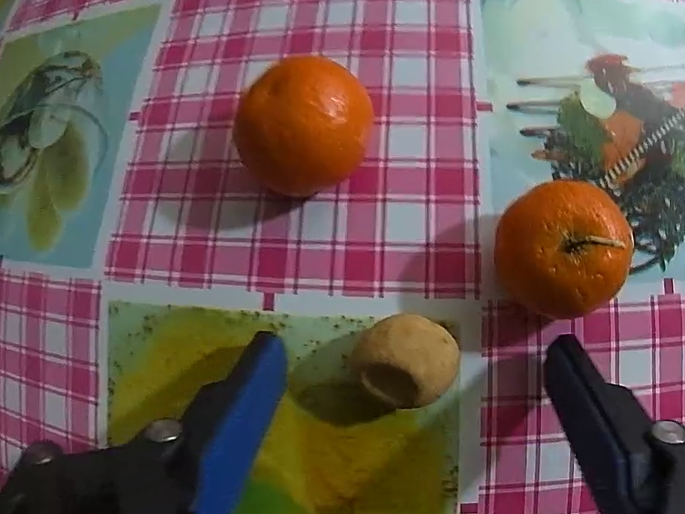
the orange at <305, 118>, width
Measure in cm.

I'd put it at 3.8 centimeters.

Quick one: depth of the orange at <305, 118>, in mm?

It's roughly 113 millimeters from the lens.

